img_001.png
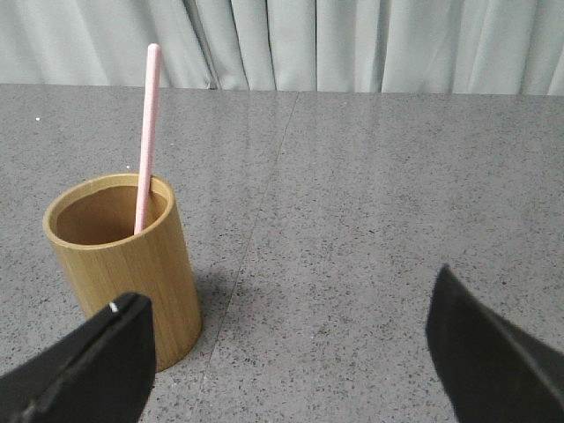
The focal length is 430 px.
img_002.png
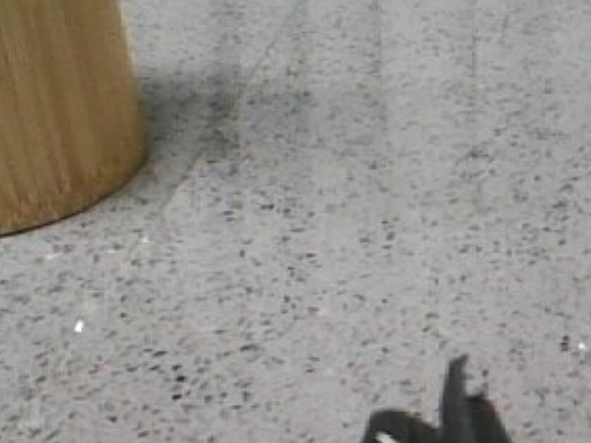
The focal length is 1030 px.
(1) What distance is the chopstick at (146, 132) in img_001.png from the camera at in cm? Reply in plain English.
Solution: About 30.4 centimetres from the camera.
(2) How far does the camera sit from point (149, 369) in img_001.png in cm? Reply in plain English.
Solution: Around 11.4 centimetres.
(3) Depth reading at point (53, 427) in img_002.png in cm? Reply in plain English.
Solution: Roughly 22.0 centimetres from the viewpoint.
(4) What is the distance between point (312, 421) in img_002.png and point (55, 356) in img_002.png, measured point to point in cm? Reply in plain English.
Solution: Close to 6.4 centimetres.
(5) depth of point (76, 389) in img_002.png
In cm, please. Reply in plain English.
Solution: It's about 22.9 centimetres away.
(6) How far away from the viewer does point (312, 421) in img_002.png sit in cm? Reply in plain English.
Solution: It's roughly 21.2 centimetres from the lens.
